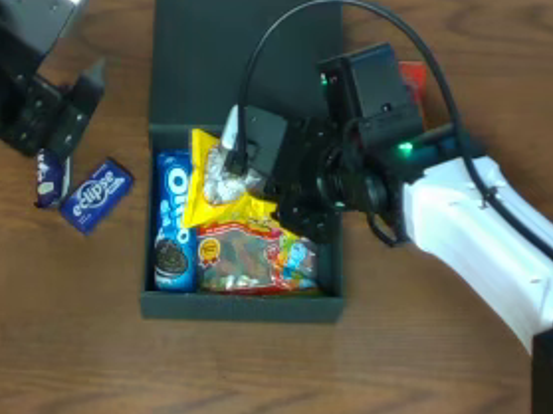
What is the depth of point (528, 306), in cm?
51.6
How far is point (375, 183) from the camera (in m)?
0.65
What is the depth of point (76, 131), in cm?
64.7
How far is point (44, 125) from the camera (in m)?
0.63
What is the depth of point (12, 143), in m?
0.65
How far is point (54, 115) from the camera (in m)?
0.62
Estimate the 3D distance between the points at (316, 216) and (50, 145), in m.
0.26
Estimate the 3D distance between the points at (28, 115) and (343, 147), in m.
0.27
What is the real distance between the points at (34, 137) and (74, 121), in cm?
3.0
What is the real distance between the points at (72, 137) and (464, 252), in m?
0.28
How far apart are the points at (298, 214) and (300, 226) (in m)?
0.01
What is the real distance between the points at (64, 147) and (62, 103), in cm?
5.4
